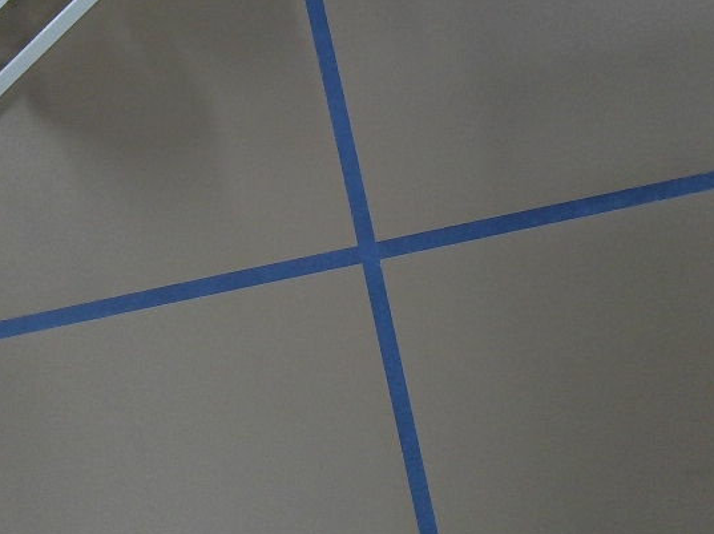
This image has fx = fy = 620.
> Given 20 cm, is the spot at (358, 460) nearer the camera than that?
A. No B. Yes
A
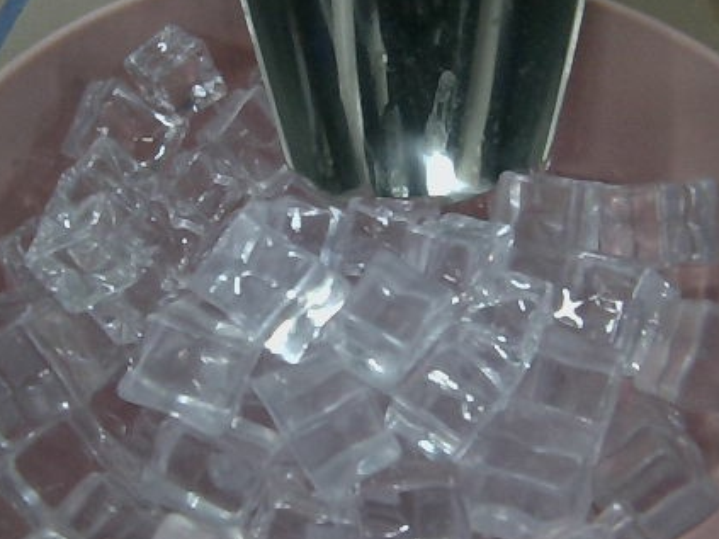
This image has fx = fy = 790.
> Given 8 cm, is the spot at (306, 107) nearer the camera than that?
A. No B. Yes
A
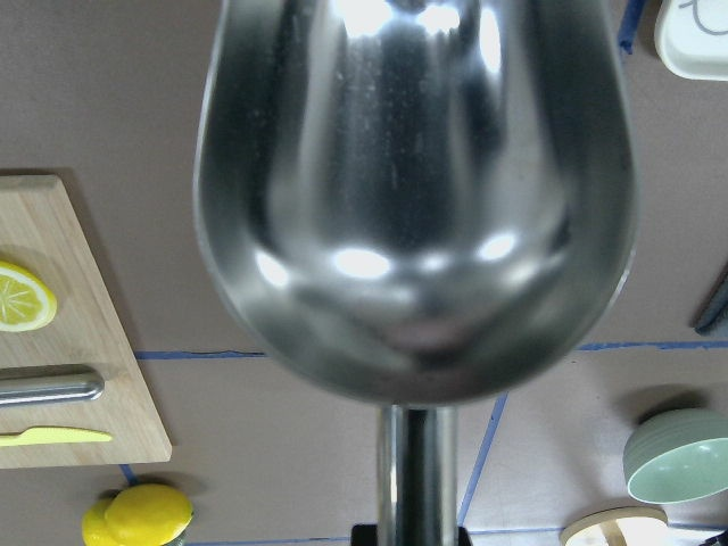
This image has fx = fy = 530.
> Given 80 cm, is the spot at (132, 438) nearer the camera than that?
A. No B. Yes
B
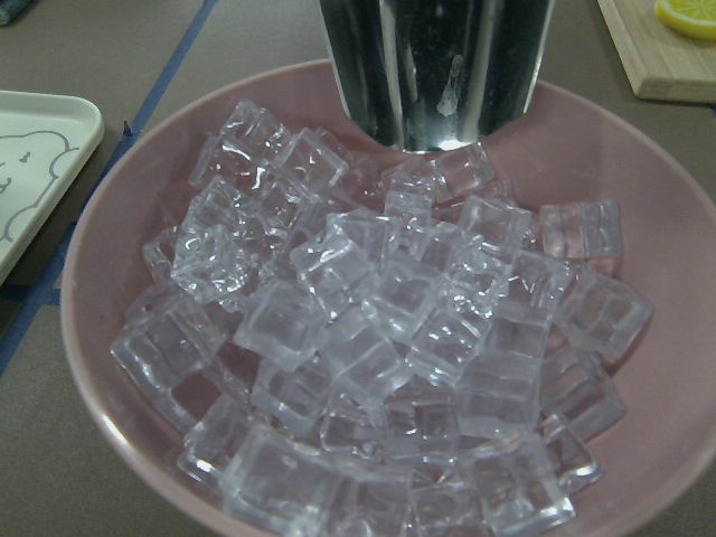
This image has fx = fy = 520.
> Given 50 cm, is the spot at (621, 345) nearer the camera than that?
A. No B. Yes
B
